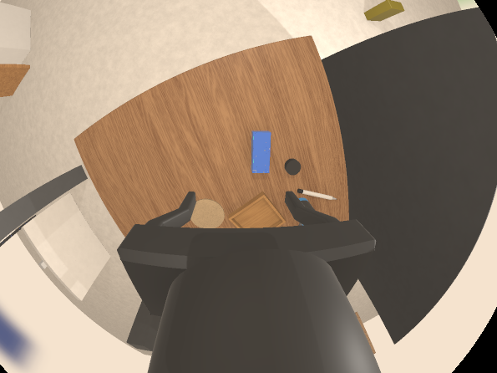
[INFO] the tray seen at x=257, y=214 camera range: 494 millimetres
[INFO] the cap seen at x=292, y=166 camera depth: 434 millimetres
[INFO] the coaster seen at x=207, y=214 along-axis offset from the fingertips: 285 millimetres
